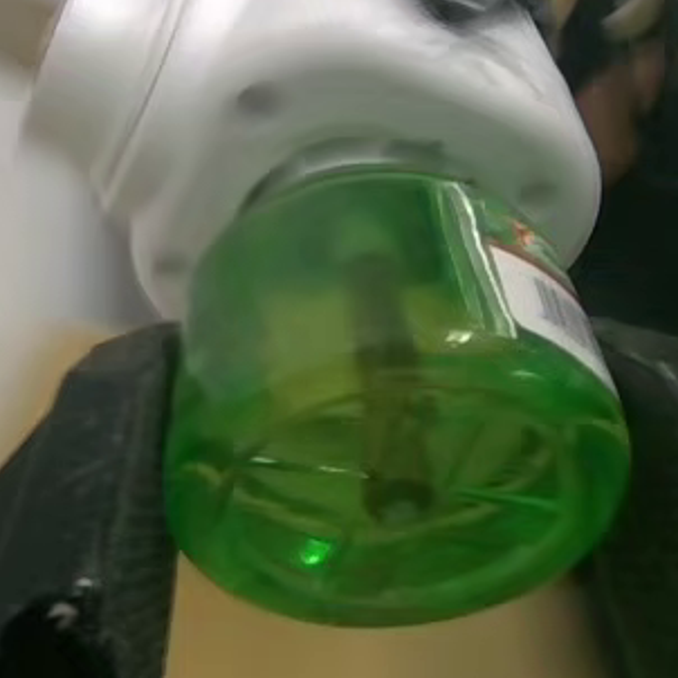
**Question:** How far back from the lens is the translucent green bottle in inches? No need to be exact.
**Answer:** 3 inches

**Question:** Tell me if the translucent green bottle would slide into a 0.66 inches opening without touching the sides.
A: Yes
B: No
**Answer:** B: No

